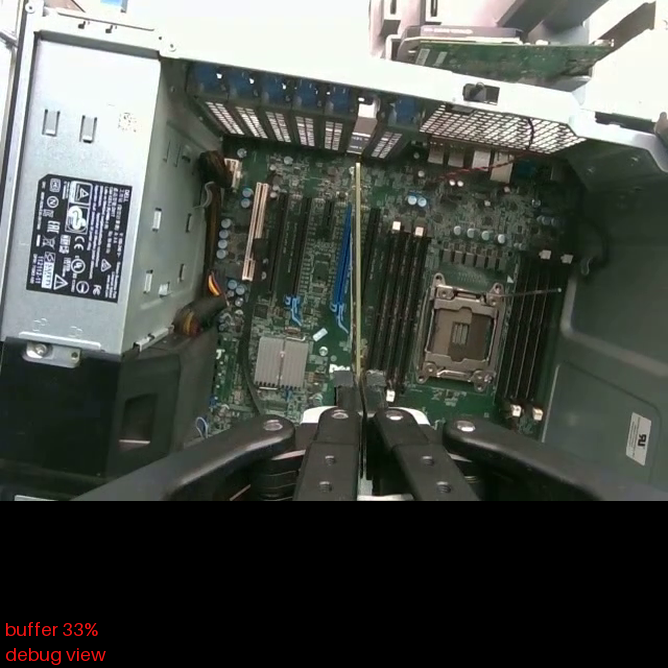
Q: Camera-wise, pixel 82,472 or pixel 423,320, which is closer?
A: pixel 82,472
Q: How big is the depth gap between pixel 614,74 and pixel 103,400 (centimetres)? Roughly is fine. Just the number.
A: 16
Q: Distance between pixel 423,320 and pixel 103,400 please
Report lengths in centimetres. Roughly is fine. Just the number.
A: 26
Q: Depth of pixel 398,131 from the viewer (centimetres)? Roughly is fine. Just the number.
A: 27
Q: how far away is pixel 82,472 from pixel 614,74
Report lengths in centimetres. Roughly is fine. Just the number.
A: 53
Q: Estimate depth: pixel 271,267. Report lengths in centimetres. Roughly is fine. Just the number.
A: 36
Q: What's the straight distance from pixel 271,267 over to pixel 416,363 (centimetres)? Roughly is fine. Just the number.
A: 16
